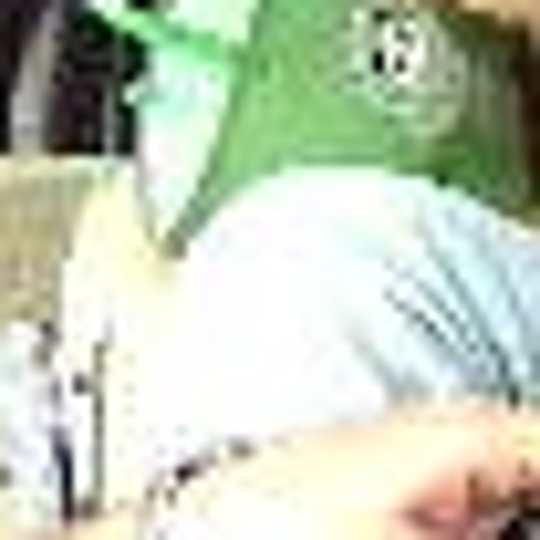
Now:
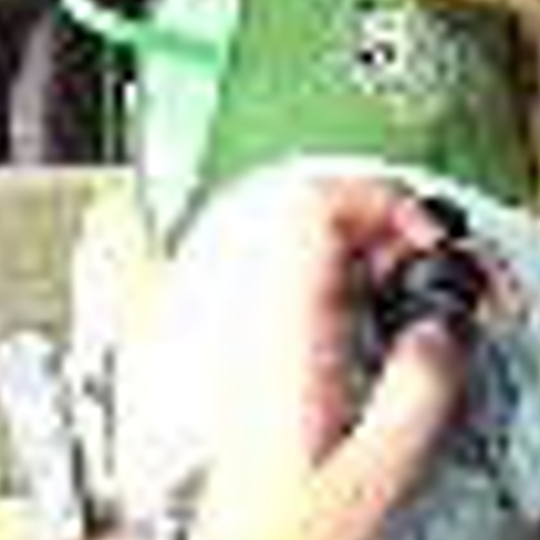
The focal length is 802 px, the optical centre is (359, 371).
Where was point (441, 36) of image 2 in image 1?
[452, 47]
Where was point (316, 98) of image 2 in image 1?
[326, 104]
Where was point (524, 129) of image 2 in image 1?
[533, 149]
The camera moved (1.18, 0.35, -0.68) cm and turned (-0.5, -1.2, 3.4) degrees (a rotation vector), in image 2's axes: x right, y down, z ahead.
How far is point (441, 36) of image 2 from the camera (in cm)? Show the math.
Match in image 1: (452, 47)
Lens distortion: too large to triangulate
Estimated depth ≈ 82.3 cm
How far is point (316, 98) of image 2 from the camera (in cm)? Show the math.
Match in image 1: (326, 104)
Lens distortion: too large to triangulate
Estimated depth ≈ 73.3 cm
